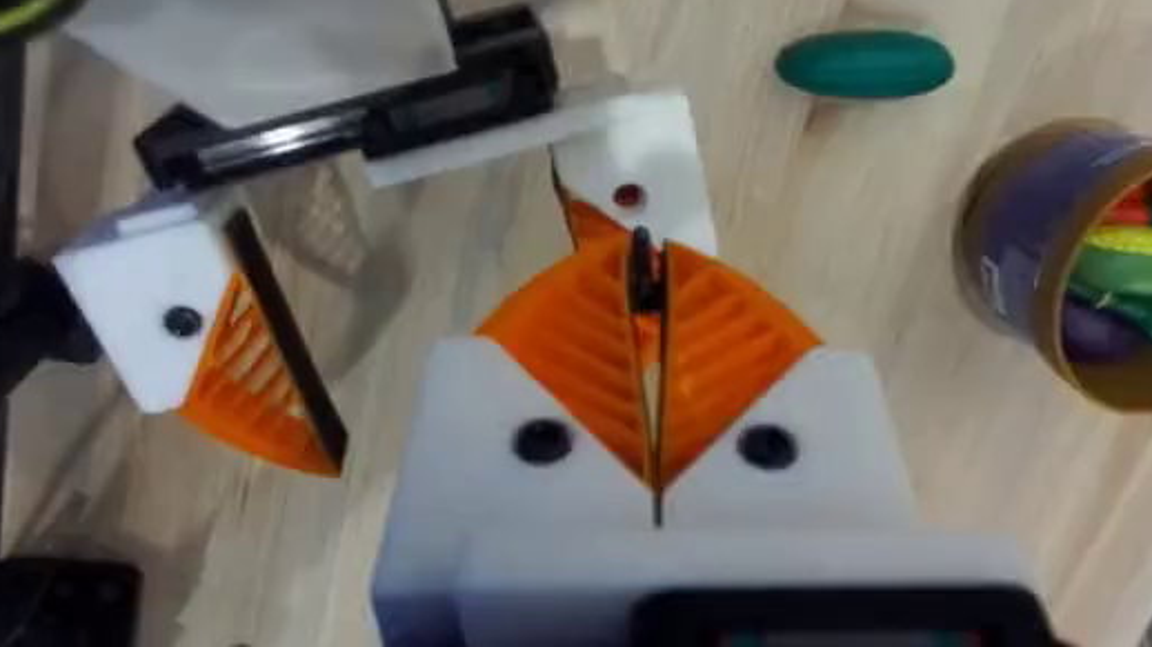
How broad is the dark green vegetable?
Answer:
Around 34 millimetres.
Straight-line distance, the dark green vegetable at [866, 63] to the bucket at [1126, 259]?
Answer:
Around 155 millimetres.
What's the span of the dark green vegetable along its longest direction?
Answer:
Around 90 millimetres.
